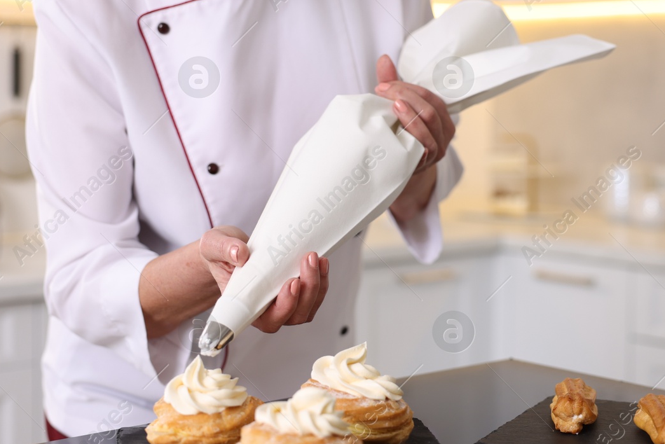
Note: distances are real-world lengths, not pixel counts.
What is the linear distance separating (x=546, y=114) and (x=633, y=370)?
1.04 m

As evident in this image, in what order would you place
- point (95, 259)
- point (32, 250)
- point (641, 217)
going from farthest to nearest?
point (641, 217)
point (32, 250)
point (95, 259)

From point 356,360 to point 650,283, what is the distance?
1589 mm

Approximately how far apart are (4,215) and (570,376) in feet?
5.96

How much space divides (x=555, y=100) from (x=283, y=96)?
2.04 m

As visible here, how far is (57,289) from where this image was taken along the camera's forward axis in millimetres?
1129

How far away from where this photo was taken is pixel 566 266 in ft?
8.15

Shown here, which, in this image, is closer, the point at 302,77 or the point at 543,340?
the point at 302,77

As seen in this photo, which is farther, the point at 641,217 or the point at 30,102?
the point at 641,217

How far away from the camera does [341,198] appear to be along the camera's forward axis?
36.6 inches

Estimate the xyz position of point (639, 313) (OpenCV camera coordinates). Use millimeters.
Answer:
(760, 226, 2328)

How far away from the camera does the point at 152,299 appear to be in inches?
42.1

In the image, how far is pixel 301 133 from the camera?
1.22 metres

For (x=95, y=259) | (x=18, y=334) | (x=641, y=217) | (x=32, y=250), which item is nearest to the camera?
(x=95, y=259)

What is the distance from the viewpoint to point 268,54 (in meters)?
1.22

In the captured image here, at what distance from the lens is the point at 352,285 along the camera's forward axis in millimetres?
1324

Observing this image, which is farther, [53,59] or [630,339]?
[630,339]

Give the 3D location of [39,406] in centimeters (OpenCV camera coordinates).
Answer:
(-61, 38, 194)

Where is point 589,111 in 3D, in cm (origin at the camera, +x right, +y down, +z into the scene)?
(82, -35, 299)

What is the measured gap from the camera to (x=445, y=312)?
2556 millimetres

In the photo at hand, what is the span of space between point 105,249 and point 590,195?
7.21 feet

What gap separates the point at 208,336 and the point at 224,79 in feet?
1.40

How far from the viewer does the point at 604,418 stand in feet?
3.05
